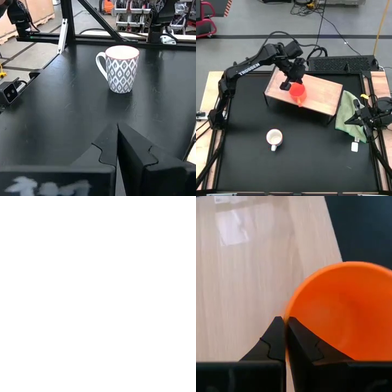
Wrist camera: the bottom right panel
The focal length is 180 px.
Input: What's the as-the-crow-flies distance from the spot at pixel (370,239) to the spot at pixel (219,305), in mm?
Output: Around 330 millimeters.
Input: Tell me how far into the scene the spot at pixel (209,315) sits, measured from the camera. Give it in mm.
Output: Around 197 millimeters.
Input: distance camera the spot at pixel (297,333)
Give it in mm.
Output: Around 81 millimeters.
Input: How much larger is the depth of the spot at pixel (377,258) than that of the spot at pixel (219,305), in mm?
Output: Around 175 millimeters.
